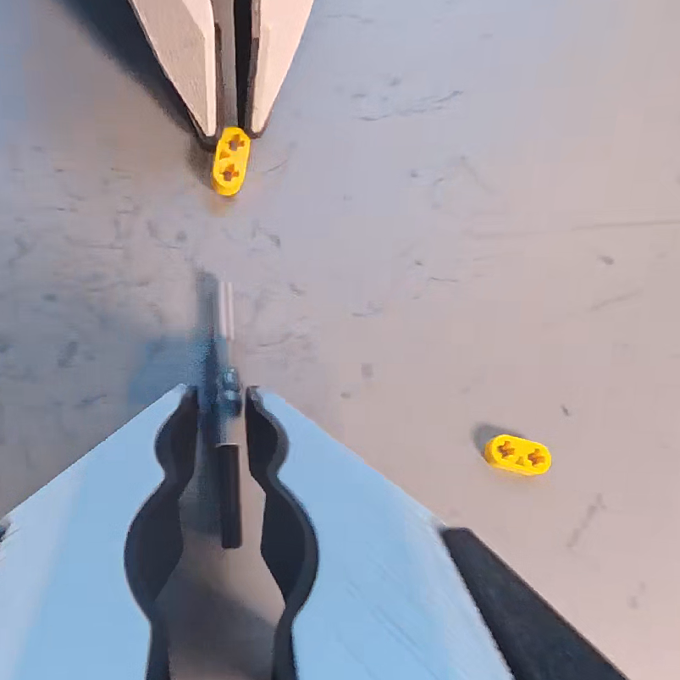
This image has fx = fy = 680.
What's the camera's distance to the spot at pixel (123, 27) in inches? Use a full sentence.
The z-distance from the camera to the spot at pixel (123, 27) is 7.0 inches.
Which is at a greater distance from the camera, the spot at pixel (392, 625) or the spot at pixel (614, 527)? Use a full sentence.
As for the spot at pixel (392, 625) and the spot at pixel (614, 527), the farther away is the spot at pixel (614, 527).
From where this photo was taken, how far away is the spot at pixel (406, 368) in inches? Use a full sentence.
Looking through the camera, the spot at pixel (406, 368) is about 6.8 inches away.
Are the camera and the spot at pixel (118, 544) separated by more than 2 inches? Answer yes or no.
yes
